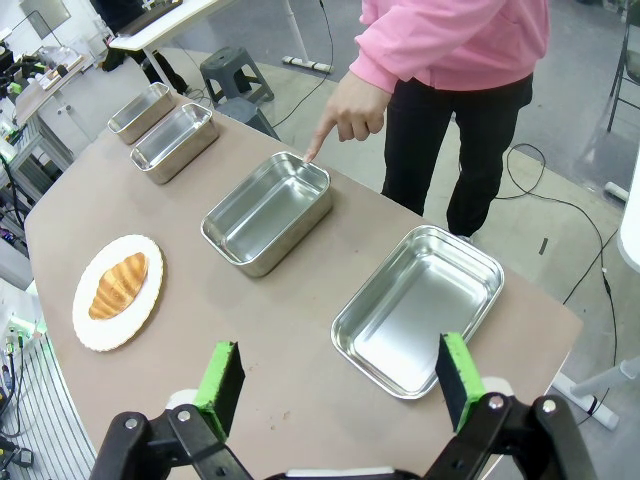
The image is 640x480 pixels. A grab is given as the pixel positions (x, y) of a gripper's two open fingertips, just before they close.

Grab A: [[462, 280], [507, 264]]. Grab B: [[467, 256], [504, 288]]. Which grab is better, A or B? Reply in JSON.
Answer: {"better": "A", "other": "finger_hits_object"}

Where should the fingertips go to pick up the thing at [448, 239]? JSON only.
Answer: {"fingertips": [[457, 334], [476, 348]]}

